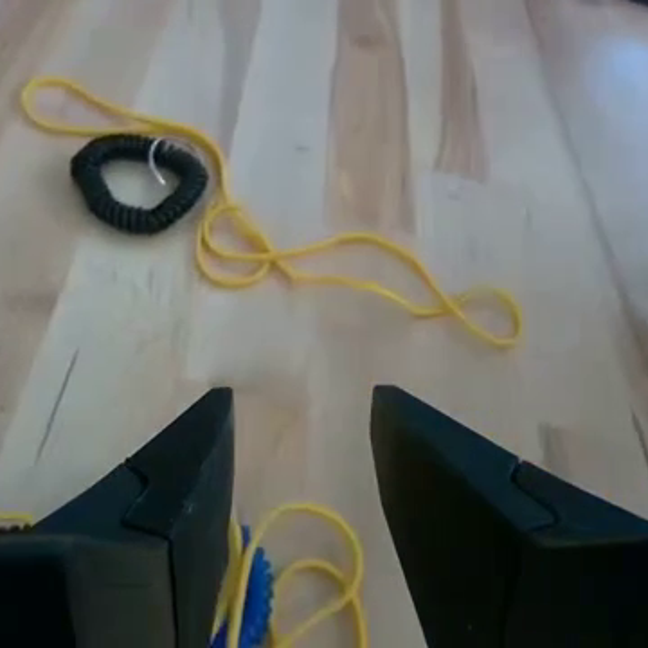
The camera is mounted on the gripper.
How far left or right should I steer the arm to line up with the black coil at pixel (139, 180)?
My estimate is 5.9 centimetres left.
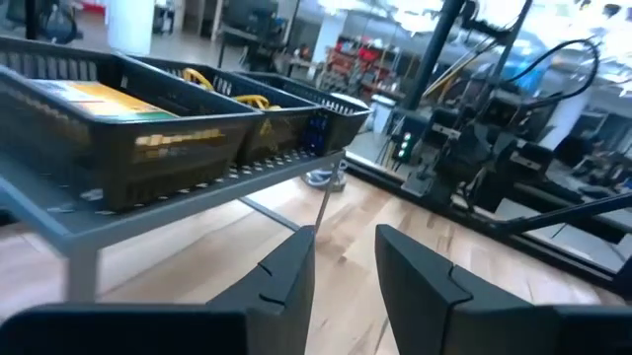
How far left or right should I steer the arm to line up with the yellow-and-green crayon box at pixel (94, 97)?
My estimate is 16.9 centimetres left.
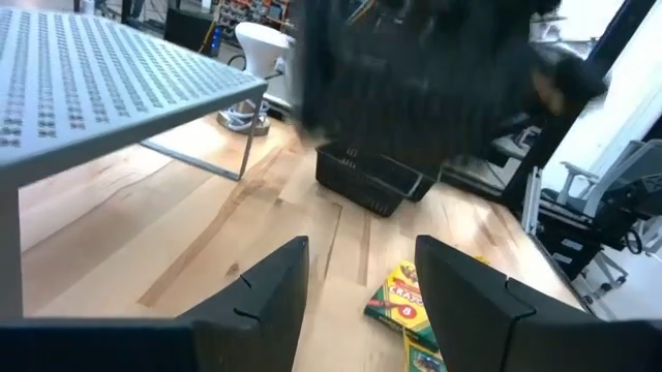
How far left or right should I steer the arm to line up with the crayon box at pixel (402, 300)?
My estimate is 5.6 centimetres right.
